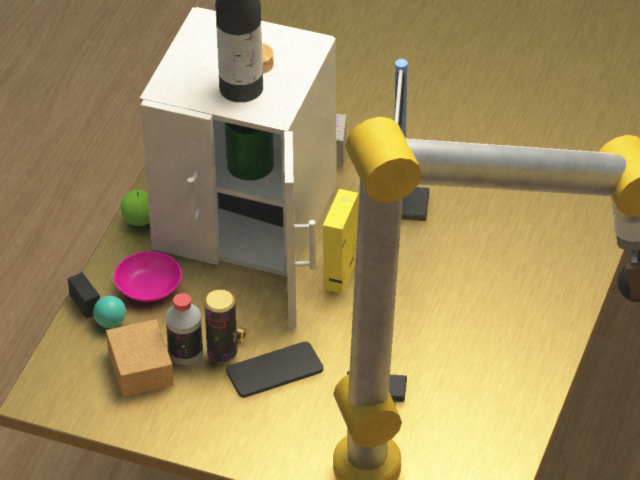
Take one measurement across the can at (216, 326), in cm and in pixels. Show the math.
Actual span ≈ 5.1 cm
Edge pixels: (206, 327), (236, 325)
Apparent span = sqrt((236 - 206)^2 + (327 - 325)^2) = 30 px
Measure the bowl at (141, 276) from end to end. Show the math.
Actual span ≈ 11.7 cm
Edge pixels: (114, 276), (180, 276)
Apparent span = 180 - 114 = 66 px
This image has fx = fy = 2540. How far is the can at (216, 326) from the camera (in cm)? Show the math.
Distance from the camera = focal length * actual span / apparent span = 2540 * 5.1 / 30 = 431.8 cm
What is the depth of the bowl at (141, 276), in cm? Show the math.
Distance from the camera = focal length * actual span / apparent span = 2540 * 11.7 / 66 = 450.3 cm
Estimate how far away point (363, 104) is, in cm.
485.4
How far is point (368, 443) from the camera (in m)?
4.09
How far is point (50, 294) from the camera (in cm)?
575.2
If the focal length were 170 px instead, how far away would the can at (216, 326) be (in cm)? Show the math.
Distance from the camera = focal length * actual span / apparent span = 170 * 5.1 / 30 = 28.9 cm
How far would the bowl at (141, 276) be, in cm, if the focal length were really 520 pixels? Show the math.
Distance from the camera = focal length * actual span / apparent span = 520 * 11.7 / 66 = 92.2 cm
